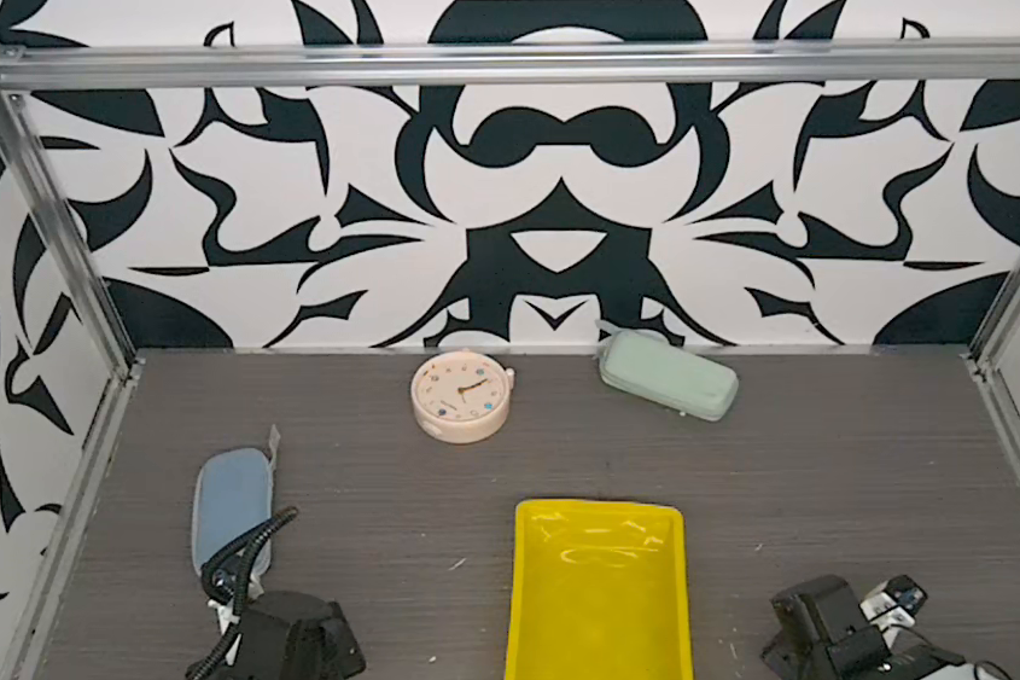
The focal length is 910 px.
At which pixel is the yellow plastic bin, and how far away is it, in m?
(600, 644), 0.974 m
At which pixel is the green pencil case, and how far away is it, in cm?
(700, 385), 116.7 cm
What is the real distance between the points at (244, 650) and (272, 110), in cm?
63.1
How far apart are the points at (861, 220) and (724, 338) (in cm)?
23.8
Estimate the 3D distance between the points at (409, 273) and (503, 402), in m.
0.213
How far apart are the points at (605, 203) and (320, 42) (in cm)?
37.0
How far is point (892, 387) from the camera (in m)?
1.240
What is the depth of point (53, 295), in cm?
112.6
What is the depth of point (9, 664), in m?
1.000
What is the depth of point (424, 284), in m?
1.199
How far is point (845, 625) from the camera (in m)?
0.718
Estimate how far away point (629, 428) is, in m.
1.175
